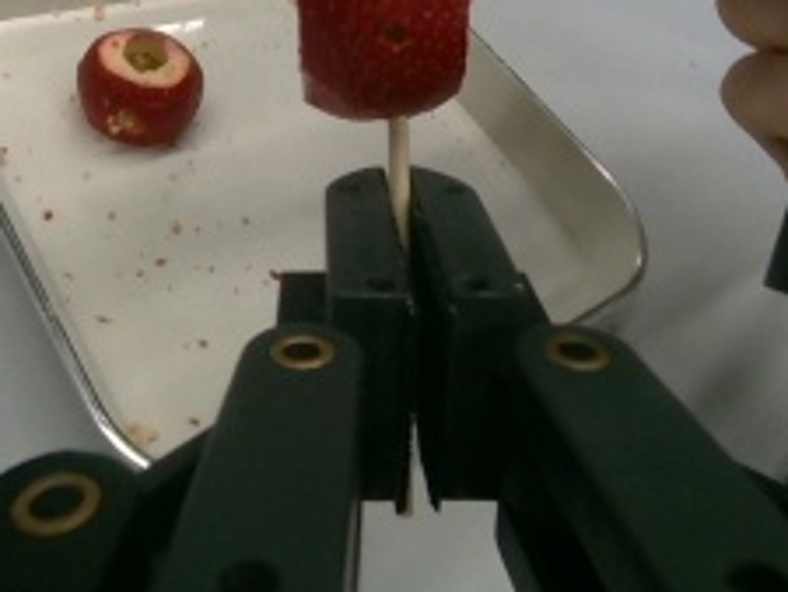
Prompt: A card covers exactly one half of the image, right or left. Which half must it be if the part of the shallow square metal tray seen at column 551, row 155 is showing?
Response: left

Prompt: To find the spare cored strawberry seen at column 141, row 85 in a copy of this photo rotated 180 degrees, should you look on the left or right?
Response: right

